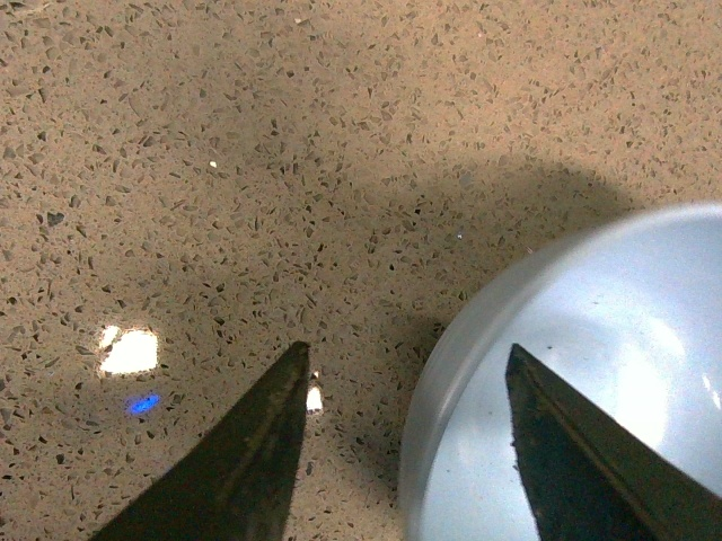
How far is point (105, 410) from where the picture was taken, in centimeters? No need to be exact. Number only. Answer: 12
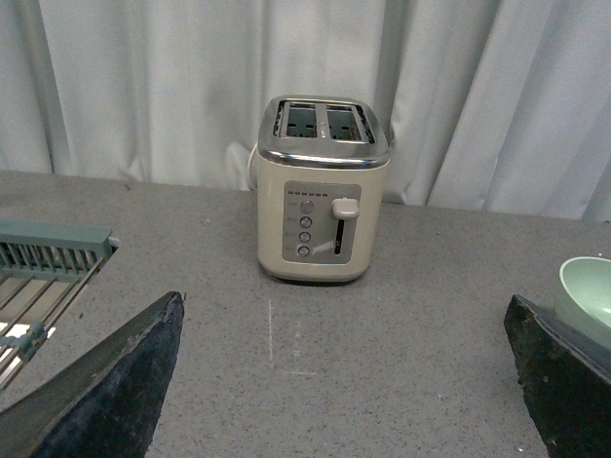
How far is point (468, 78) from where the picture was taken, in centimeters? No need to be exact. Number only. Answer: 60
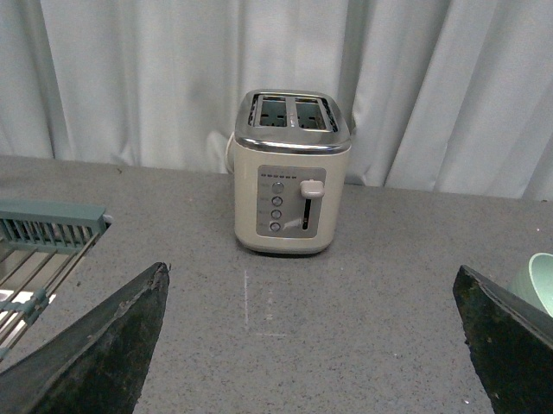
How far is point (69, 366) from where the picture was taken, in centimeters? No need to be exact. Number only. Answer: 6
